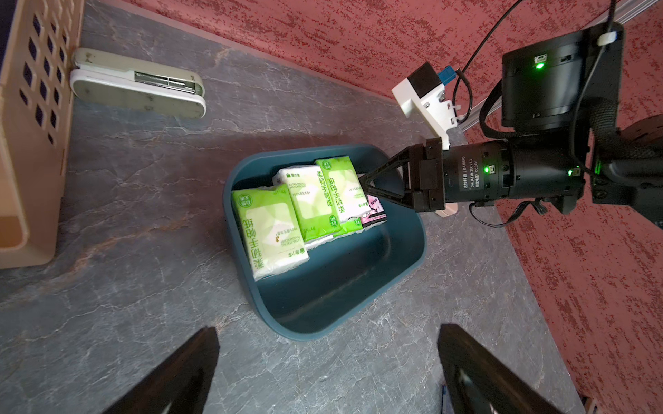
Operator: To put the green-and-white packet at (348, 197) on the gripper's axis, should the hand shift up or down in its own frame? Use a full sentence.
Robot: For pointing at the green-and-white packet at (348, 197), the required vertical shift in the gripper's frame is down.
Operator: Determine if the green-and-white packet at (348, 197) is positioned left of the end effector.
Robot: no
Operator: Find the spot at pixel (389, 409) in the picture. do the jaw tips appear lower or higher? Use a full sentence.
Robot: The jaw tips are higher in the picture.
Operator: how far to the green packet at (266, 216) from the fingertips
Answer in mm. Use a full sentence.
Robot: From the end effector fingertips to the green packet at (266, 216) it is 130mm.
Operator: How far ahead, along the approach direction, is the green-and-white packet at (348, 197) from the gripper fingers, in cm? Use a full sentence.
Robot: The approach depth from the fingertips to the green-and-white packet at (348, 197) is about 18.5cm.
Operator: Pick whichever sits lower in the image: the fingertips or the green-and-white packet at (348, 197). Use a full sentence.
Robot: The fingertips are lower in the image.
